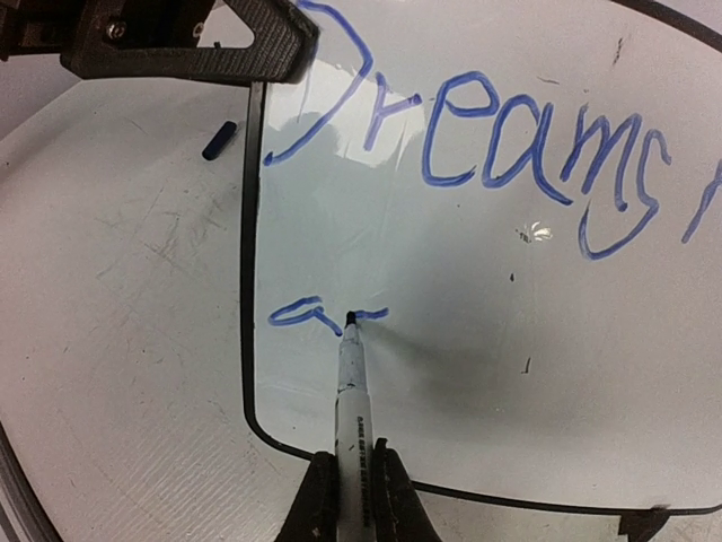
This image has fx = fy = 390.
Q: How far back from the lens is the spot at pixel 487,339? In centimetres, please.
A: 12.4 centimetres
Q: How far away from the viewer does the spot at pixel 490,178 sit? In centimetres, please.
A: 10.5 centimetres
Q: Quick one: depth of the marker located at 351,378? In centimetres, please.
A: 11.1 centimetres
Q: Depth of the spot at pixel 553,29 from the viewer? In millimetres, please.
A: 83 millimetres
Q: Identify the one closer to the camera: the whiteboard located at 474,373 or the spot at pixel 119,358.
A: The whiteboard located at 474,373
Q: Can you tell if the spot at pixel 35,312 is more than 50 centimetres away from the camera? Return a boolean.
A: False
